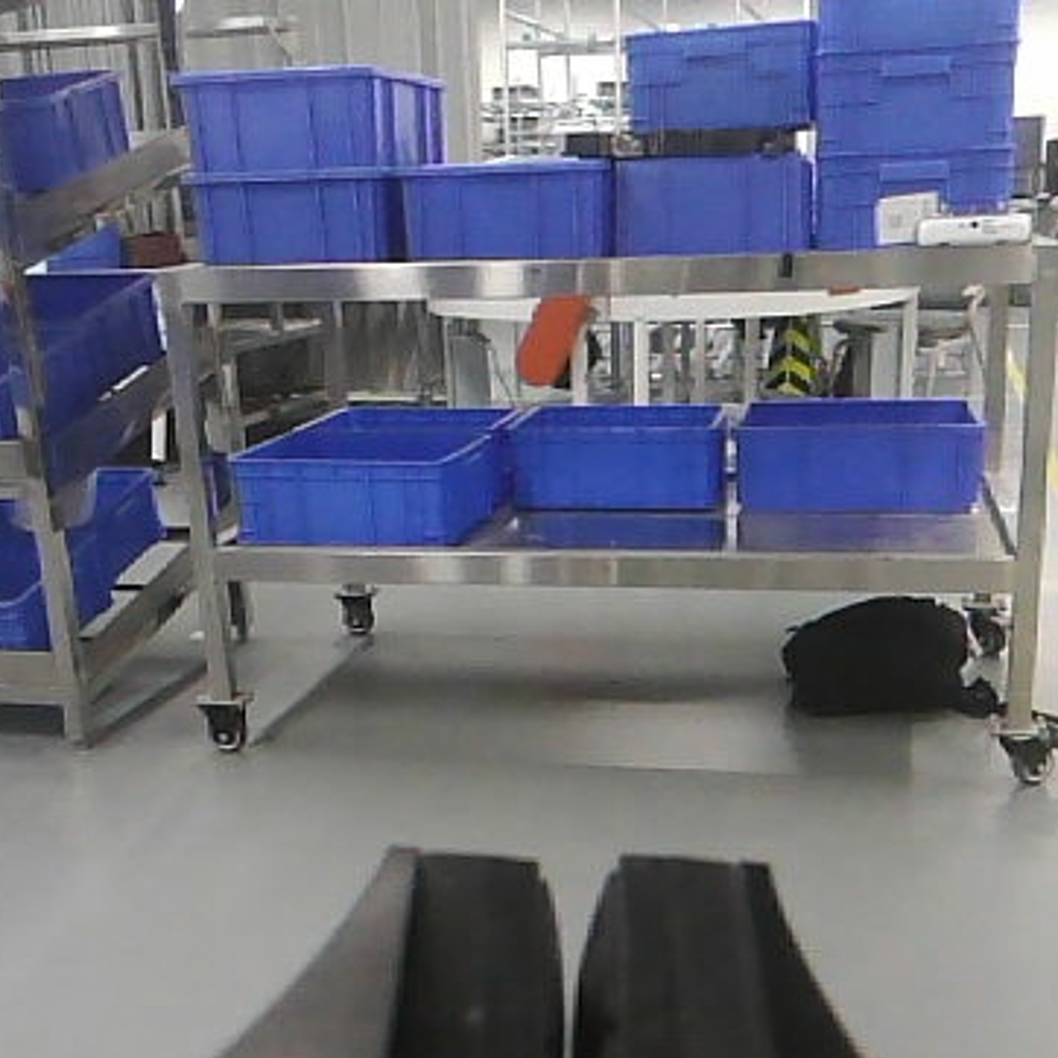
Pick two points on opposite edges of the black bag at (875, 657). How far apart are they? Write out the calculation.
Actual size ≈ 35.3 cm
Endpoints: (781, 659), (977, 655)
Size in pixels = √((977 - 781)² + (659 - 655)²) = 196 px
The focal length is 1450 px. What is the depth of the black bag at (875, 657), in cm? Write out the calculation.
Depth = focal length · actual size / size in pixels = 1450 · 35.3 / 196 = 261.1 cm
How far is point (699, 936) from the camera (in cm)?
9.6
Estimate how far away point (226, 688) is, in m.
2.51
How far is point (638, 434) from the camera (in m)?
2.59
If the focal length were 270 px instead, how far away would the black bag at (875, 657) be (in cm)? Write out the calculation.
Depth = focal length · actual size / size in pixels = 270 · 35.3 / 196 = 48.6 cm
